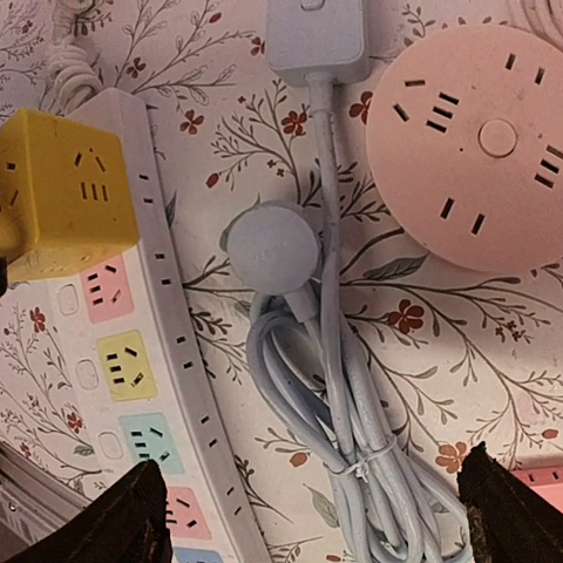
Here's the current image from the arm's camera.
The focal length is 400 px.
[request] Answer true or false: the round pink socket is to the right of the cube seen at 43,194.
[reply] true
[request] Relative to the round pink socket, is a rightward gripper move in the camera view a move away from or toward it?
[reply] toward
[request] If I tell the robot to shift its gripper rightward in the camera frame, will that help it reach the cube seen at 43,194?
[reply] no
